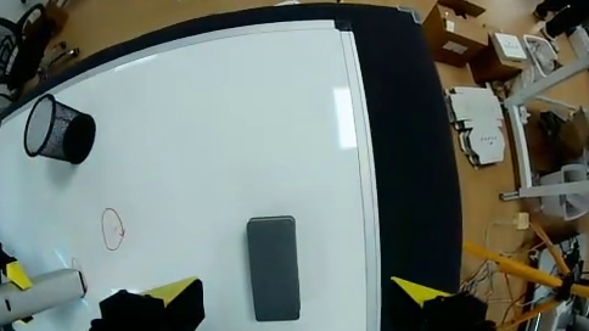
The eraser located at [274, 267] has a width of 0.048 metres.
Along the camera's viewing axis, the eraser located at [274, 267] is 0.251 metres out.
